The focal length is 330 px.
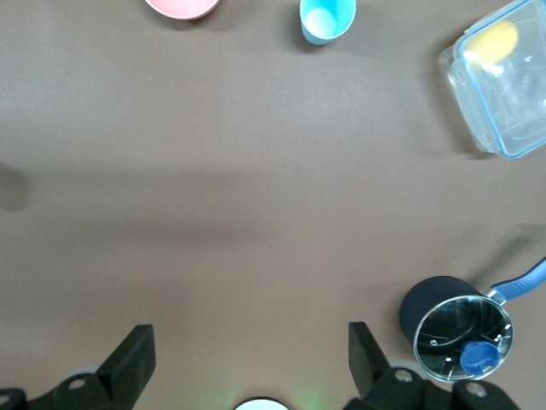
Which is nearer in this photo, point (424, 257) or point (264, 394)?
point (424, 257)

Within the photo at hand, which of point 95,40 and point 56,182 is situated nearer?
point 95,40

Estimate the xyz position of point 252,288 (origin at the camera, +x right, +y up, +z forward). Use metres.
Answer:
(-0.044, -0.154, 0.623)

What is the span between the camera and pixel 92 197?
58.1 centimetres

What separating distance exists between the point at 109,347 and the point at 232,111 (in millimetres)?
515

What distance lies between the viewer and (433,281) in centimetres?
60.5

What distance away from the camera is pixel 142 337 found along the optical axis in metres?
0.135

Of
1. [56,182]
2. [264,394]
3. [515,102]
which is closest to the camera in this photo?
[515,102]

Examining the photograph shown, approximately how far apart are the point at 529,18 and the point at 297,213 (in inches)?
17.61

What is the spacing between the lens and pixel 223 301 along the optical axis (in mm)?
629

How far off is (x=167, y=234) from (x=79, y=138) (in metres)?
0.220

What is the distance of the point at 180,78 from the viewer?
537mm

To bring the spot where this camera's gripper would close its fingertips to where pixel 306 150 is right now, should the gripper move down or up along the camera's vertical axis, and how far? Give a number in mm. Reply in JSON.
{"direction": "up", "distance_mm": 155}

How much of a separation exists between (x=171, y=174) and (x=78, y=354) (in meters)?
0.417

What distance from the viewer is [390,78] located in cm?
53.9

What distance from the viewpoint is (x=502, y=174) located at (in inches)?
22.64

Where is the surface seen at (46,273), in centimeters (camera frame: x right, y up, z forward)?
(-42.7, -12.6, 61.0)

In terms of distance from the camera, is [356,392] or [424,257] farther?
[356,392]

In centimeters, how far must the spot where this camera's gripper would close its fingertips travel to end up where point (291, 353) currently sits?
54.7

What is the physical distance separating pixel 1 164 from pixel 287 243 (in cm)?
51.6

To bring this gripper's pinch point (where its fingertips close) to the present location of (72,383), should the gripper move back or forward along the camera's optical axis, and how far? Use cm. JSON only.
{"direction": "back", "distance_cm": 6.2}

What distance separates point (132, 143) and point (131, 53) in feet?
0.469

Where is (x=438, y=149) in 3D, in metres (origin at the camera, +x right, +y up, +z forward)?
(0.283, 0.097, 0.567)

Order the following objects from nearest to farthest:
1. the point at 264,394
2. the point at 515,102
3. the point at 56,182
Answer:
the point at 515,102 → the point at 56,182 → the point at 264,394

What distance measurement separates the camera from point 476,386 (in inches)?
3.73

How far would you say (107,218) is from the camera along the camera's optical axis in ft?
1.935

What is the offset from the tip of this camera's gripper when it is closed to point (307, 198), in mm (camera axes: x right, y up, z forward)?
(68, 73, 421)
